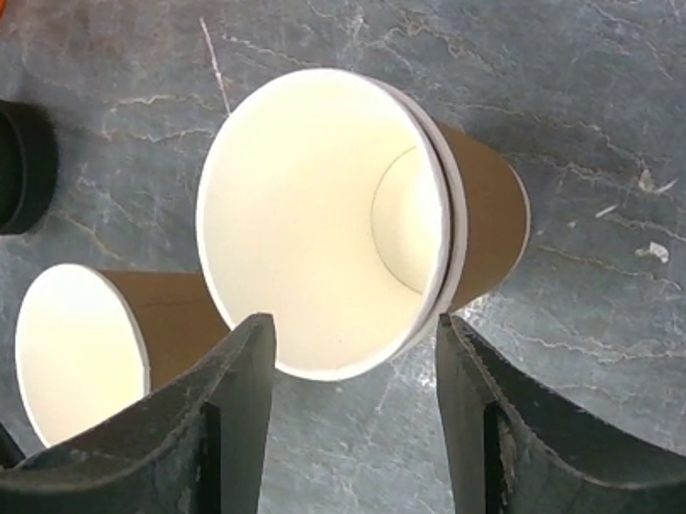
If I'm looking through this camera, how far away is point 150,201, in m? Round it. Looking through the camera, point 150,201 is about 0.39 m away.
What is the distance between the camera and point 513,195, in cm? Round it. Looking through the camera, point 513,195 is about 24 cm away.
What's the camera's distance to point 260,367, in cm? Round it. In camera coordinates, point 260,367 has a depth of 13 cm.
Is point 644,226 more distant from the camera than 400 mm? Nope.
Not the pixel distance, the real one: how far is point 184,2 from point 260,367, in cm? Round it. Measured in 3D, the distance from point 184,2 to point 260,367 is 29 cm.
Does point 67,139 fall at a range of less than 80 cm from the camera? Yep.
